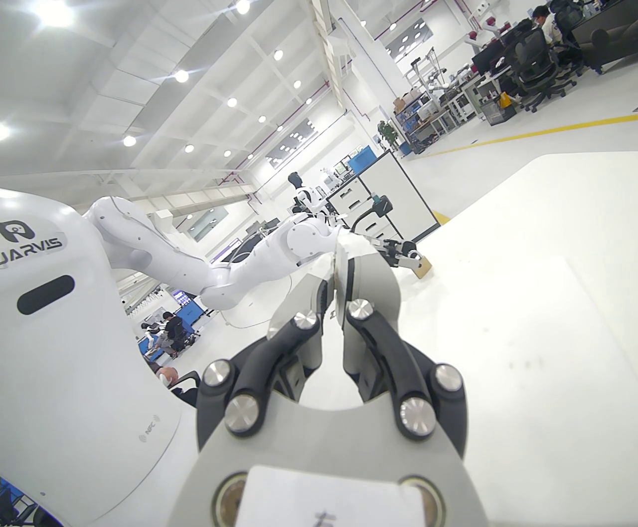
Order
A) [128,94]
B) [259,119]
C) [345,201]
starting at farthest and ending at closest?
[259,119] > [128,94] > [345,201]

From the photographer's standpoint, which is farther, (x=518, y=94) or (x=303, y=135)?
(x=303, y=135)

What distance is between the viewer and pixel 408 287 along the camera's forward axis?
1.787 feet

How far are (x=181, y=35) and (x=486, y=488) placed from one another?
15.081 feet

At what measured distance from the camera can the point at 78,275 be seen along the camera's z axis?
0.284 meters

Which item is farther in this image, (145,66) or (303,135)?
(303,135)

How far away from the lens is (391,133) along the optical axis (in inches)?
237.71

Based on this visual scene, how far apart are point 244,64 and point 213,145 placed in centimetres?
192.9

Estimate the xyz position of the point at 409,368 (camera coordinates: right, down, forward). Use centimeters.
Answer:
(2.6, 3.4, 7.0)

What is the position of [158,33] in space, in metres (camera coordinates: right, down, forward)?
(-2.050, -2.747, 2.682)

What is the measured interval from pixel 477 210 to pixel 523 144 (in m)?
2.967

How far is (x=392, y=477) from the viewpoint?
0.048 m

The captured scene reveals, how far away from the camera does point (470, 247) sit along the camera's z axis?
0.500m

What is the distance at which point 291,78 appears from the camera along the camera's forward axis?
547.4 cm

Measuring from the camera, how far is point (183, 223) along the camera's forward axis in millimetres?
6104

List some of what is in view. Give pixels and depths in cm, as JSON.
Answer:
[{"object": "padlock", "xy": [422, 267], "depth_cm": 53.7}]

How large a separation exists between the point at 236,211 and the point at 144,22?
3.883 metres

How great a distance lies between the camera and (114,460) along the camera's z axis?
27.2 centimetres
